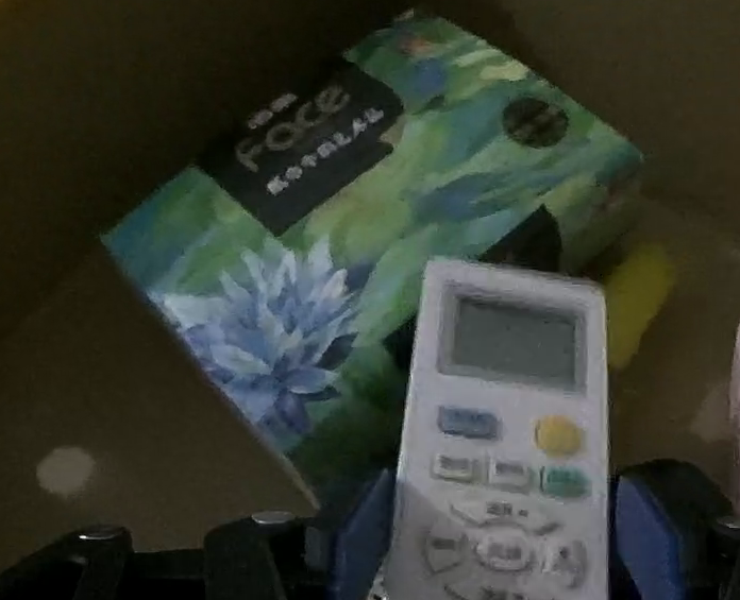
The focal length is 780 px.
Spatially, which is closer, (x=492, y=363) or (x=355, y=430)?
(x=492, y=363)

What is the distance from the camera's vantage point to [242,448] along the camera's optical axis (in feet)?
0.80

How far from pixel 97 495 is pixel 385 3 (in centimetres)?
20.9

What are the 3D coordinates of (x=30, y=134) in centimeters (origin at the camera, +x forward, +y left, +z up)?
(23.5, 11.0, 5.1)

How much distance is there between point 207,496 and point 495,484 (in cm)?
12.3

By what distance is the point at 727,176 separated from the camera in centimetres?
23.3

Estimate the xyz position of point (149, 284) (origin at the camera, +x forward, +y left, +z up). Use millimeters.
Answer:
(214, 61, 4)

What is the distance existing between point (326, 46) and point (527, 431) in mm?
216

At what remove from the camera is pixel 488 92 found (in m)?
0.23

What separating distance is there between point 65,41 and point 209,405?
123mm

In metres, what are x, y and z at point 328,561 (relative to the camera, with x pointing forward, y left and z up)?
(0.096, 0.006, -0.032)

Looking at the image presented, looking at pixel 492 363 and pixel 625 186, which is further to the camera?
pixel 625 186

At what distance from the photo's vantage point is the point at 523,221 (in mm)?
211

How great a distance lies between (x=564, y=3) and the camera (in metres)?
0.23

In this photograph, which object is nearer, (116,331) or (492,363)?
(492,363)

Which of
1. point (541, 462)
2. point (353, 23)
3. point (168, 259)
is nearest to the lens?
point (541, 462)

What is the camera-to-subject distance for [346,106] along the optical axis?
0.780ft

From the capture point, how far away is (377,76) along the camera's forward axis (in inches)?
9.56

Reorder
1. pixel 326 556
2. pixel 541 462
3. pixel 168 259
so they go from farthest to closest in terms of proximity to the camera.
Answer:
pixel 168 259
pixel 541 462
pixel 326 556

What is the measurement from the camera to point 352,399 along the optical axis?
0.640 ft

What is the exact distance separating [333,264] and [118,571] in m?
0.14

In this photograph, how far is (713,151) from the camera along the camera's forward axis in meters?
0.23

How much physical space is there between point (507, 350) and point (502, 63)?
0.387ft
